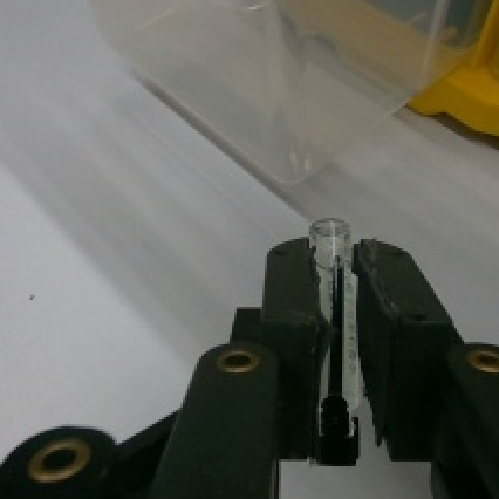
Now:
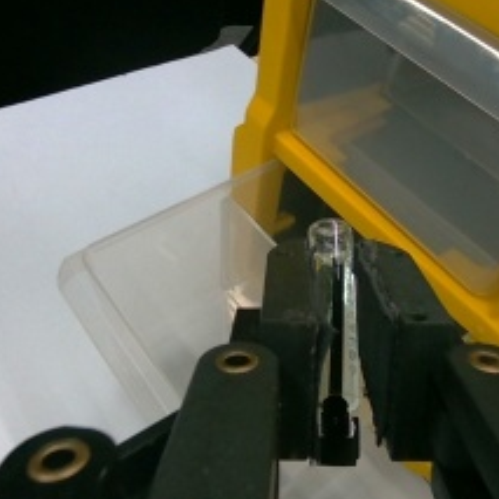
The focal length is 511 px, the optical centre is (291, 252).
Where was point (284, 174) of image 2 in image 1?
out of view
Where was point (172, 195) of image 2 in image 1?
out of view
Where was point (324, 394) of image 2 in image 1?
on the gripper
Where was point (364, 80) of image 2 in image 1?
out of view
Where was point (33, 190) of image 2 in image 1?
out of view
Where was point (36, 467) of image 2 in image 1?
on the gripper
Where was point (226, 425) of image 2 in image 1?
on the gripper
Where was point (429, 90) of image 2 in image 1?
out of view
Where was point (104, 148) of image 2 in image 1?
out of view
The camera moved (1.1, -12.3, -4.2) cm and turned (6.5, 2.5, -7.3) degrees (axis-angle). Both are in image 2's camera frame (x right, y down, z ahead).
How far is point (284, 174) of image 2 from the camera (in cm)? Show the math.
Same point in image 1: out of view, so can't triangulate
Depth by eye ≈ 25.1 cm
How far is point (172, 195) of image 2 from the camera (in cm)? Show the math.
Same point in image 1: out of view, so can't triangulate
Depth by eye ≈ 36.7 cm
